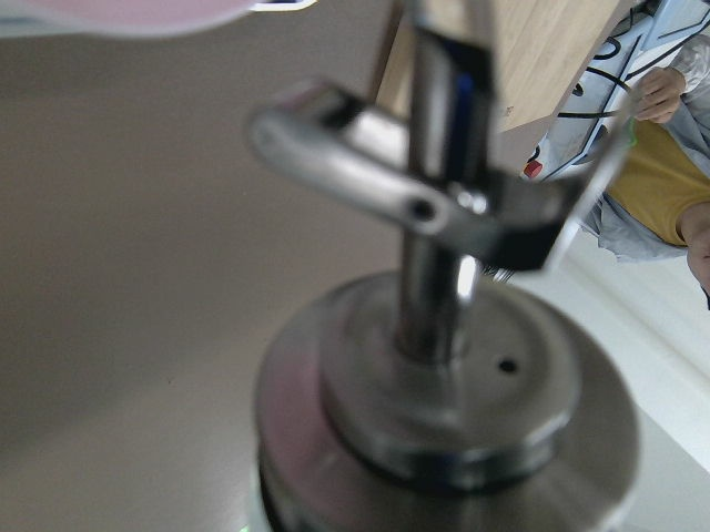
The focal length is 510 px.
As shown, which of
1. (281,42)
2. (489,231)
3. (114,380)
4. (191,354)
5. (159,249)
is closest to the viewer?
(489,231)

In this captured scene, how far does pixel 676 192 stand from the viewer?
1.235 m

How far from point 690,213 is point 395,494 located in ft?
4.336

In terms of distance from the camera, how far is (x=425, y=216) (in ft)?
0.349

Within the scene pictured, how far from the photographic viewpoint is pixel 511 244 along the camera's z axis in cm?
10.8

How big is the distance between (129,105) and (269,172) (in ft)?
0.339

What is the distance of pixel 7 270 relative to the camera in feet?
0.791

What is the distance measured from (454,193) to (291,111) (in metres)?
0.039

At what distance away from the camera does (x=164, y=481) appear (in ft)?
1.913

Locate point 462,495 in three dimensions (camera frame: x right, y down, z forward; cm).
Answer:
(2.5, 5.5, 12.1)

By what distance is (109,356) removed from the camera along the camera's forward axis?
343mm

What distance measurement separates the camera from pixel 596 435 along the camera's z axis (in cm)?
13.3

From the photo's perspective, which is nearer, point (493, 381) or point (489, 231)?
point (489, 231)

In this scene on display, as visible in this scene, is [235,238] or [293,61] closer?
[293,61]

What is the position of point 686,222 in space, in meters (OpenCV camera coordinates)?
(0.764, -0.098, 1.186)

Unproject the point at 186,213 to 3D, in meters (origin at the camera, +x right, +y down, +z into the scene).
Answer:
(-0.097, -0.029, 0.293)

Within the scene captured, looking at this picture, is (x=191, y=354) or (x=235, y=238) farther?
(x=191, y=354)

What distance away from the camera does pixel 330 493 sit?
12.1 centimetres

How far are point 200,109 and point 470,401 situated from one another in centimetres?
19.2

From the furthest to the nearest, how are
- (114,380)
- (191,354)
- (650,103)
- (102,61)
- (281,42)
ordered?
(650,103)
(191,354)
(114,380)
(281,42)
(102,61)

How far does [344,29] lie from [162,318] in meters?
0.220

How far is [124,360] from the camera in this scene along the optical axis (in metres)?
0.358

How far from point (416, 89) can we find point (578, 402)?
0.096 metres
